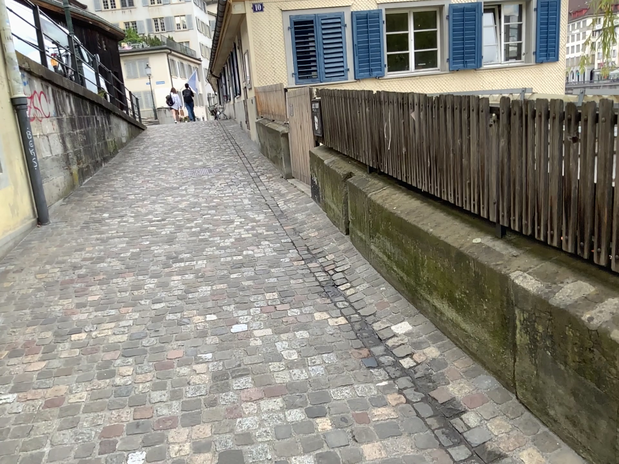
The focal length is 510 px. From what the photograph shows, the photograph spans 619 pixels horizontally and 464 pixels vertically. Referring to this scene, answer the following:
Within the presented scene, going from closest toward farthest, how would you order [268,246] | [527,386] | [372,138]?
[527,386]
[372,138]
[268,246]

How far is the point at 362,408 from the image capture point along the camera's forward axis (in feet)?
7.60

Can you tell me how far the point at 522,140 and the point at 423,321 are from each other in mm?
1266

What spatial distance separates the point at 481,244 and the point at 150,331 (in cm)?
200

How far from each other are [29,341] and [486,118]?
2821 millimetres

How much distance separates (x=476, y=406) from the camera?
2248 millimetres

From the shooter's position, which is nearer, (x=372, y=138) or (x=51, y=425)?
(x=51, y=425)

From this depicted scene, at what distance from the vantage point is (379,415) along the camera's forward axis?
2.26 m

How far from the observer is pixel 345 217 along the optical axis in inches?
178

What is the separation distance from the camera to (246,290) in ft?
12.0

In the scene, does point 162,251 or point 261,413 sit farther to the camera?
point 162,251

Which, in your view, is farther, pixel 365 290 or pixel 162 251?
pixel 162 251

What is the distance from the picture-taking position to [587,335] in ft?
5.70

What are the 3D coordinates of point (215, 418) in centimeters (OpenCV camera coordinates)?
(-40, 83, 229)

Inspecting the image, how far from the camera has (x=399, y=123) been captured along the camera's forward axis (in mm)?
3371

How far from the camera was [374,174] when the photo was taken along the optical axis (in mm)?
4137

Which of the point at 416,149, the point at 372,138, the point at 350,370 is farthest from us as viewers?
the point at 372,138

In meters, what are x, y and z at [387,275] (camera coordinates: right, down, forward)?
(0.57, 0.30, 3.56)

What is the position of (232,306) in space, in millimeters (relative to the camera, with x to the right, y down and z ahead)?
(-478, 496, 3408)

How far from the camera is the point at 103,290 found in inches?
150

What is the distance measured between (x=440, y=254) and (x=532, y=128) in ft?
2.80

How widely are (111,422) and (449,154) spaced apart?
2132 millimetres

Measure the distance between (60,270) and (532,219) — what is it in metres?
3.65
